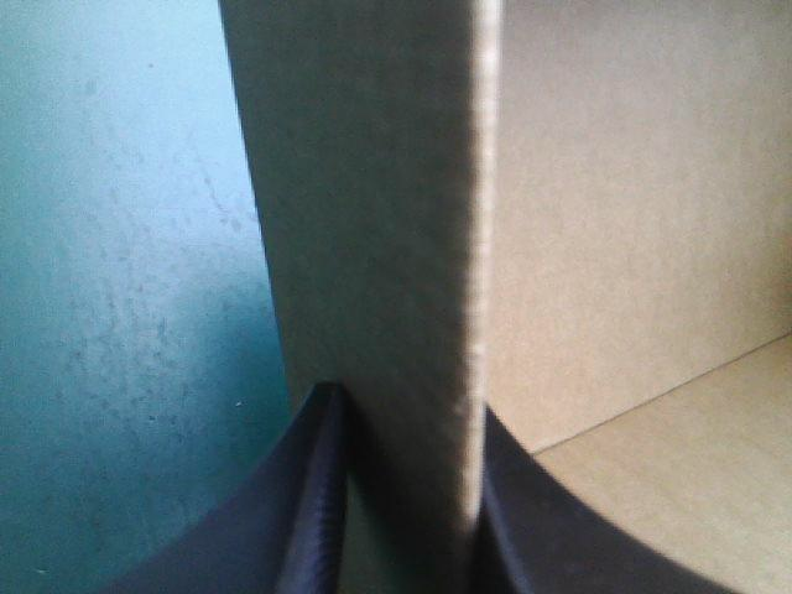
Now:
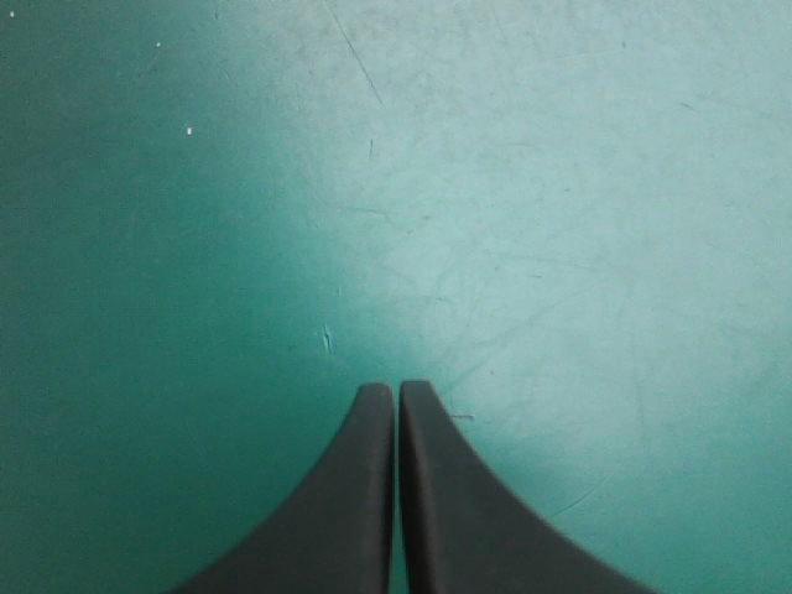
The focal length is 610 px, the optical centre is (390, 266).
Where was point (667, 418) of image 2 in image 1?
out of view
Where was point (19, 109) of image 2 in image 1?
out of view
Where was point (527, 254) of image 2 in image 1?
out of view
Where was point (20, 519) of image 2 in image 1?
out of view
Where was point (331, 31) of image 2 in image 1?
out of view
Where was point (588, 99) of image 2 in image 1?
out of view
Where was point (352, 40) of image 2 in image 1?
out of view
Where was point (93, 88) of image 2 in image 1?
out of view
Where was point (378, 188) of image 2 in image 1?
out of view
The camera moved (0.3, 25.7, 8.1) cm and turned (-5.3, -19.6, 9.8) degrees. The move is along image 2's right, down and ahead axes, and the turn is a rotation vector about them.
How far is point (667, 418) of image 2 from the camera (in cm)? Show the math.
Match in image 1: out of view, so can't triangulate
Depth by eye ≈ 20.0 cm
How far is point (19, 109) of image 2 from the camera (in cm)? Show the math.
Match in image 1: out of view, so can't triangulate
Depth by eye ≈ 21.4 cm
